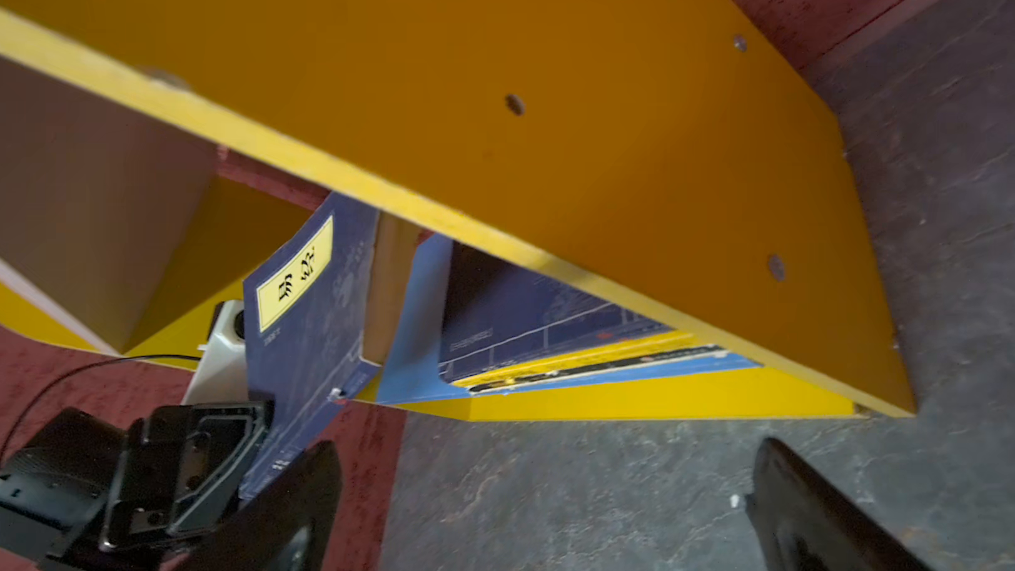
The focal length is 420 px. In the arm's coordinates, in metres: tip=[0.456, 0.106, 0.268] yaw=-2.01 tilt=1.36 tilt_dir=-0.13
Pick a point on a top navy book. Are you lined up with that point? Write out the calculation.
Top navy book: at (309, 329)
Where the gripper would land if lowered straight down: (954, 547)
Gap right in the image ≈ -0.141 m
Gap up in the image ≈ 0.083 m
Image right, in the arm's axes = (cos(yaw), sin(yaw)) = (cos(-2.01), sin(-2.01)) = (-0.425, -0.905)
Image up, in the arm's axes = (-sin(yaw), cos(yaw)) = (0.905, -0.425)
Move = gap right · image right + gap up · image up = -0.141 · (-0.425, -0.905) + 0.083 · (0.905, -0.425) = (0.135, 0.092) m
Goal = tip + move = (0.456, 0.106) + (0.135, 0.092) = (0.591, 0.198) m
Distance to move = √(0.135² + 0.092²) = 0.163 m
Lined up (within 0.02 m)? 0.163 ≥ 0.02, so no
